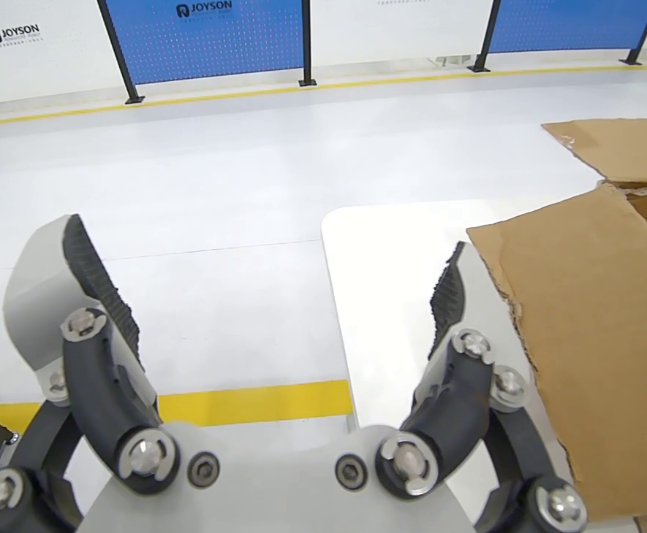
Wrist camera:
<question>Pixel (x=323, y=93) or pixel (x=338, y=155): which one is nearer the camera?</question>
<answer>pixel (x=338, y=155)</answer>
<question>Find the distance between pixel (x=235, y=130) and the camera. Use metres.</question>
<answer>around 2.02m</answer>
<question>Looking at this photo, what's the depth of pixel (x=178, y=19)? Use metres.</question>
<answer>around 2.05m</answer>
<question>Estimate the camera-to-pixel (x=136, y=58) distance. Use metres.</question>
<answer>around 2.16m</answer>
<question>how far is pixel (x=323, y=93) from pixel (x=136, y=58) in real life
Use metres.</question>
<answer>around 1.37m</answer>
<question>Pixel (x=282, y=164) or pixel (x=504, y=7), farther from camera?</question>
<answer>pixel (x=504, y=7)</answer>
